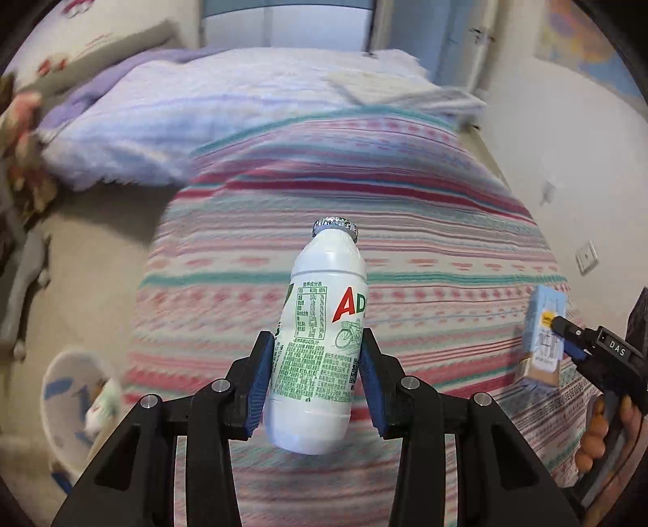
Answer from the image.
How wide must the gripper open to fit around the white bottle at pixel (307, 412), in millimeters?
39 mm.

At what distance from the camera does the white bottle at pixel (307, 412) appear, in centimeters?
8.9 cm.

